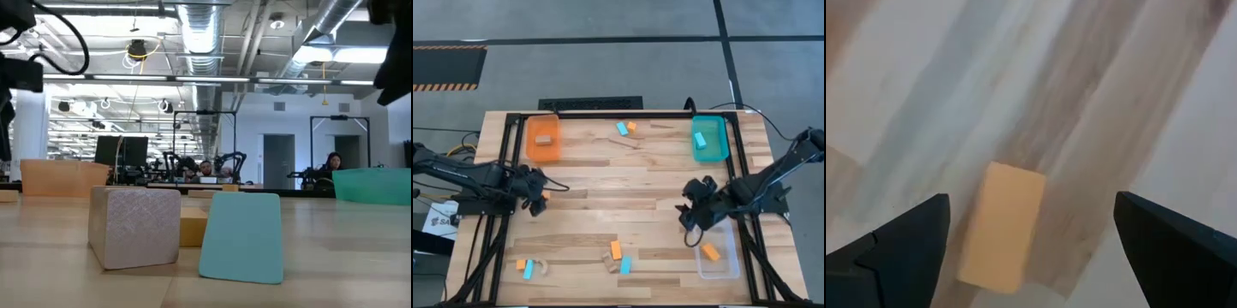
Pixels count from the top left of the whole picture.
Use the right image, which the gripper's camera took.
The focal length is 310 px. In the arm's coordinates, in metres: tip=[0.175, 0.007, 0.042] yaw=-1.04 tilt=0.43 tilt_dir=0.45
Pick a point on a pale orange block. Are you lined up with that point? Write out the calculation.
Pale orange block: pixel (1002, 227)
Going straight down, the gripper lands at: (1019, 198)
Gap right in the picture ≈ -0.009 m
Gap up in the picture ≈ -0.015 m
Picture right, in the arm's axes = (cos(yaw), sin(yaw)) = (cos(-1.04), sin(-1.04)) = (0.506, -0.862)
Picture up, in the arm's axes = (-sin(yaw), cos(yaw)) = (0.862, 0.506)
Move = gap right × picture right + gap up × picture up = -0.009 × (0.506, -0.862) + (-0.015) × (0.862, 0.506) = (-0.017, 0.000) m
Target = tip + move = (0.175, 0.007) + (-0.017, 0.000) = (0.158, 0.007) m
Length of the move = √((-0.017)² + 0.000²) = 0.017 m
Lined up (within 0.02 m)? 0.017 < 0.02, so yes
